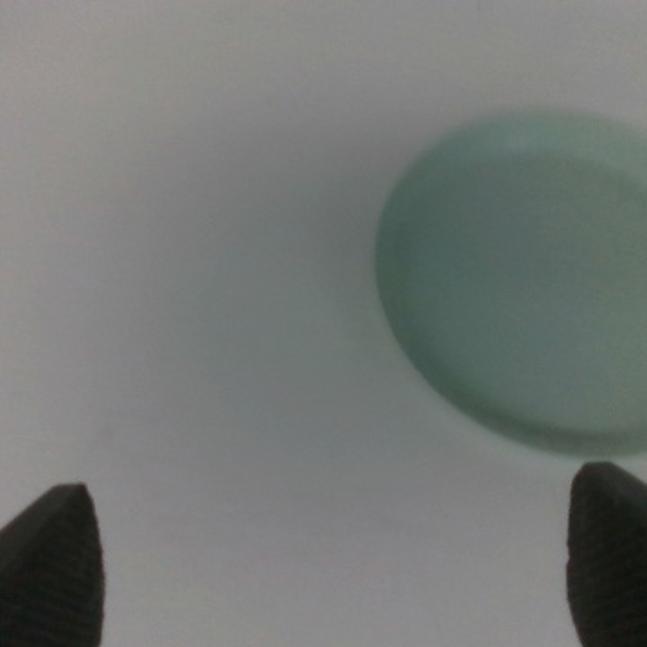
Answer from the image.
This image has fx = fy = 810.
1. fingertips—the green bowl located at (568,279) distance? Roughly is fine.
31 cm
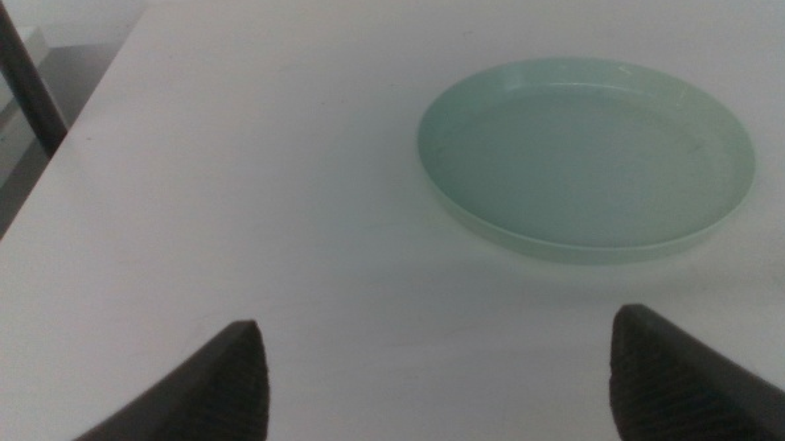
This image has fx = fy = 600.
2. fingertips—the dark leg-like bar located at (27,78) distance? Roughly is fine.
38 cm
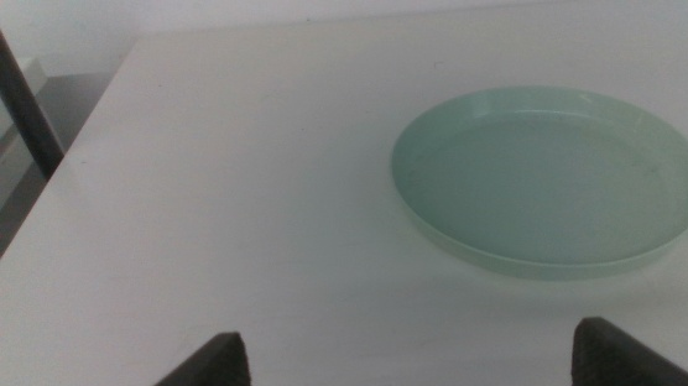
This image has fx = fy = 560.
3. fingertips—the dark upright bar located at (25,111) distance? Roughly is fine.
38 cm
